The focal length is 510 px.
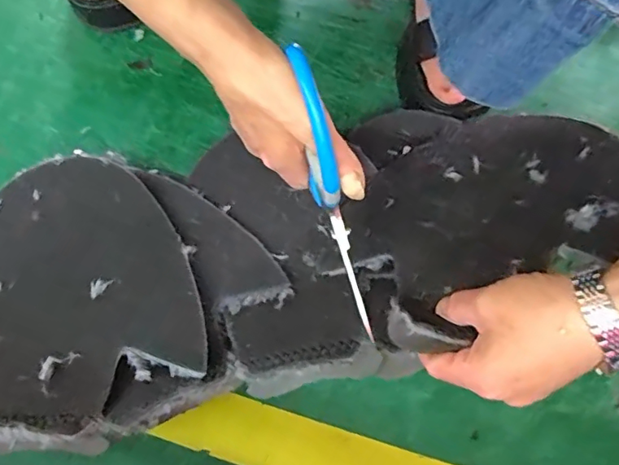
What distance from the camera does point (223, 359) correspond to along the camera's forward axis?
36.0cm

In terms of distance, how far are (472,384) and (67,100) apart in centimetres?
40.4

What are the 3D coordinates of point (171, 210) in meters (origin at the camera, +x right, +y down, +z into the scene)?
(-0.114, -0.018, 0.414)

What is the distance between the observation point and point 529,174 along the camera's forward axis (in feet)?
1.195

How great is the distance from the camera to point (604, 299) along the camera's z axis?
24.8 cm

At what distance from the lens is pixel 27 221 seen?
39.3 cm

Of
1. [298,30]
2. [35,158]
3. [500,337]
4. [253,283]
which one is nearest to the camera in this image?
[500,337]

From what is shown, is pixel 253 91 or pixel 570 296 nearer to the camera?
pixel 570 296

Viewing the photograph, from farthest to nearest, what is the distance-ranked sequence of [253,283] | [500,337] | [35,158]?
[35,158] > [253,283] > [500,337]

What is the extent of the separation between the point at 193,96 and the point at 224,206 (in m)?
0.116

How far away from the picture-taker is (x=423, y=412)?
0.403m

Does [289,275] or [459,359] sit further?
[289,275]

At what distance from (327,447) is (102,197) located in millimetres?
264

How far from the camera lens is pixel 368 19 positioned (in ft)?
1.646

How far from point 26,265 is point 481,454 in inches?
14.96

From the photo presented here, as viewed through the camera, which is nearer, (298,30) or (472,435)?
(472,435)

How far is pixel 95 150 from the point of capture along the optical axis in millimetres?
442

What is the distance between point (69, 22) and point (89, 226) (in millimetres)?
213

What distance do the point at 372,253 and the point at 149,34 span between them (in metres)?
0.294

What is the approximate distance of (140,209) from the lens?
403 millimetres

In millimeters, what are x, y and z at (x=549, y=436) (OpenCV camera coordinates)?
(184, 158, 405)

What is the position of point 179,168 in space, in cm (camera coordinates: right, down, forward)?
(-11.3, -5.5, 43.8)

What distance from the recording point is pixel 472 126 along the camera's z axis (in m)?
0.422
